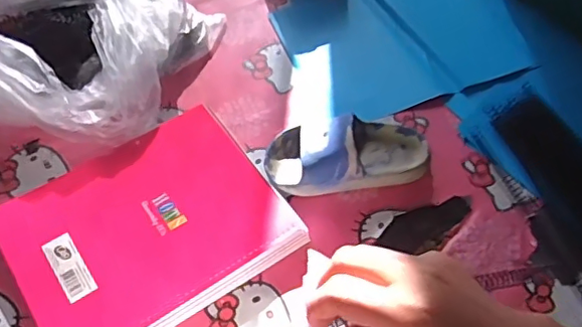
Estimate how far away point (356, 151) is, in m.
0.582
